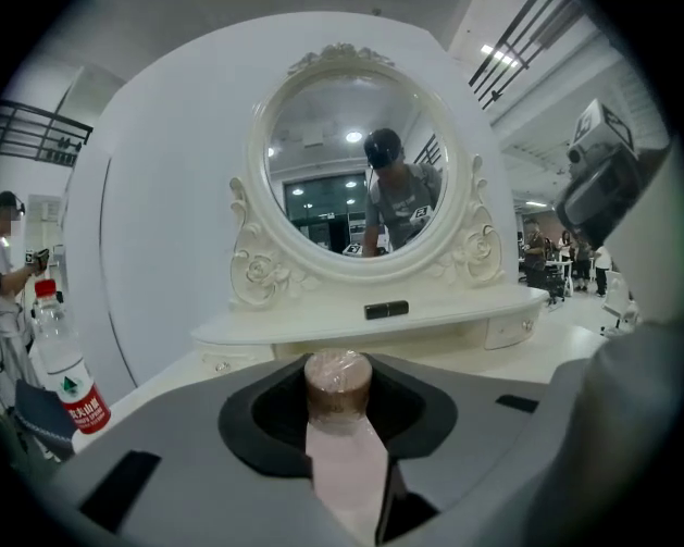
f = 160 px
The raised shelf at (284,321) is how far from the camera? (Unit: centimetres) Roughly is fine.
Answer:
28cm
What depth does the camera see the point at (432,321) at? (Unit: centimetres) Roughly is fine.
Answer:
23cm
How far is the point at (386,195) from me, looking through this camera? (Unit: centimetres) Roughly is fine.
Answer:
36cm
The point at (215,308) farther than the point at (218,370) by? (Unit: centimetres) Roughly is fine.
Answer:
15cm
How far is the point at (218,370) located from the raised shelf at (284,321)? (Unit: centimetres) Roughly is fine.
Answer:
15cm
